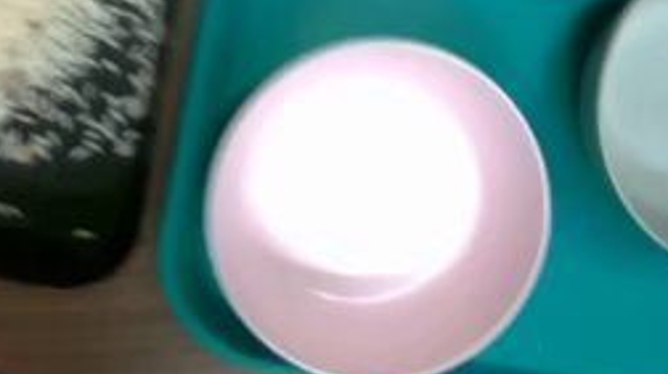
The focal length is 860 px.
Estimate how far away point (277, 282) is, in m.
0.322
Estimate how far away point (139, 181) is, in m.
0.333
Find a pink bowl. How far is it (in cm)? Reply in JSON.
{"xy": [375, 179], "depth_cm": 33.9}
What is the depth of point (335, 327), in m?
0.320
